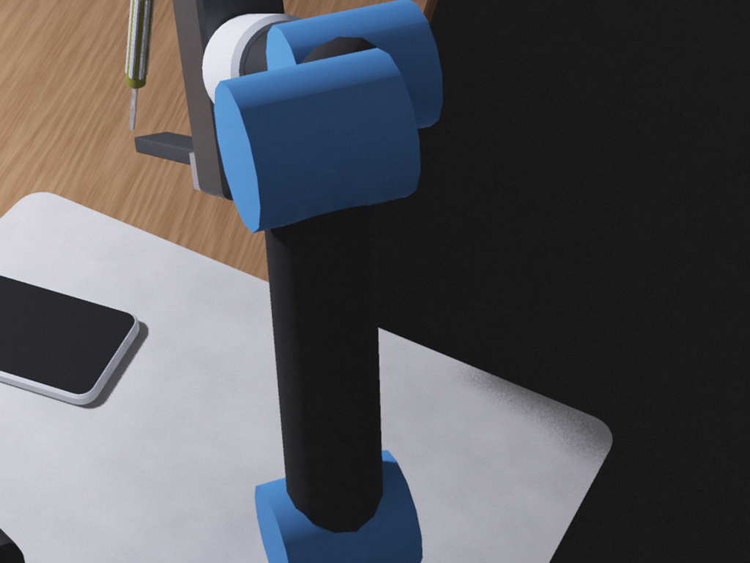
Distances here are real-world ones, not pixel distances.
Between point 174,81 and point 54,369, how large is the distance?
0.280 metres

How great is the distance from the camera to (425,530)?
2.607 ft

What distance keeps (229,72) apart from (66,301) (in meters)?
0.258

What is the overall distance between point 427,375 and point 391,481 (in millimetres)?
224

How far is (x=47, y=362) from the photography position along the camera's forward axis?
0.858 meters

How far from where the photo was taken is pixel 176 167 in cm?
99.2

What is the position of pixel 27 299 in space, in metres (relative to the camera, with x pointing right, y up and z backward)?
(-0.206, -0.011, -0.892)

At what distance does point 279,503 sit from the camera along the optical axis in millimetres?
640

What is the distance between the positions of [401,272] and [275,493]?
1.221 meters

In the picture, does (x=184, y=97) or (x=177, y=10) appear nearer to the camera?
(x=177, y=10)

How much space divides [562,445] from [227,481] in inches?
7.35

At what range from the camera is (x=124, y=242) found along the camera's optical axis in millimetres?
940

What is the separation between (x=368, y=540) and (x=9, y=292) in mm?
349

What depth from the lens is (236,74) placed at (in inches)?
27.02

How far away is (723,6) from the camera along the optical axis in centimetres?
227.3

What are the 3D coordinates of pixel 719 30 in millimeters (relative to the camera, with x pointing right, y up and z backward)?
(512, 373, -2231)

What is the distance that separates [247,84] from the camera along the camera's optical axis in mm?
519

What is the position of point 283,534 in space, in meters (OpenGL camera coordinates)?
(-0.039, -0.107, -0.632)

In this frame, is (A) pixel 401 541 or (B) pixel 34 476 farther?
(B) pixel 34 476

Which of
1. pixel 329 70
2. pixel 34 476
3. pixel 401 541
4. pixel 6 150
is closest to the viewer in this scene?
pixel 329 70

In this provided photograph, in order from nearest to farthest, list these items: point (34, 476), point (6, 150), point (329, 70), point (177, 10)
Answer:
point (329, 70), point (177, 10), point (34, 476), point (6, 150)

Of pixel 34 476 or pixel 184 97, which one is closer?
pixel 34 476

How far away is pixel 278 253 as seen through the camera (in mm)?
554
